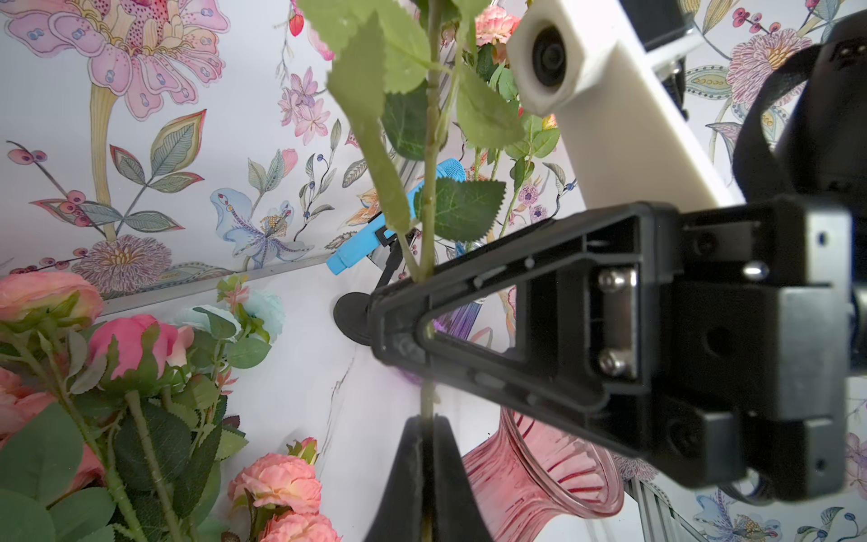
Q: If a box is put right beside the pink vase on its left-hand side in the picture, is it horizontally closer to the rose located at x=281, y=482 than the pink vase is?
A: yes
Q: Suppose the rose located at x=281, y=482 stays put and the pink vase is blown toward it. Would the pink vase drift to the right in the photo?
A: no
